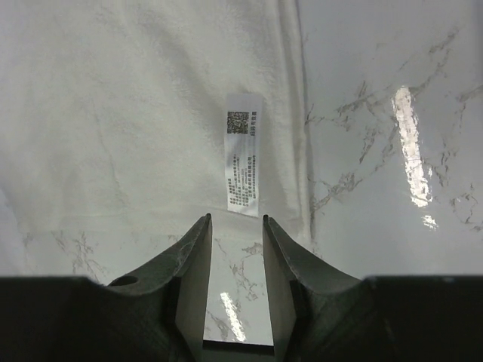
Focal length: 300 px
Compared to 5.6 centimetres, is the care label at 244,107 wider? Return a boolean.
false

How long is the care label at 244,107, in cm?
About 8.5 centimetres.

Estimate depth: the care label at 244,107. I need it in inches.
I'd estimate 7.8 inches.

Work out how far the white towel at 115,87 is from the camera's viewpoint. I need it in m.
It's roughly 0.264 metres from the lens.

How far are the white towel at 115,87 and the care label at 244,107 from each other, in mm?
About 137 millimetres, straight-line.

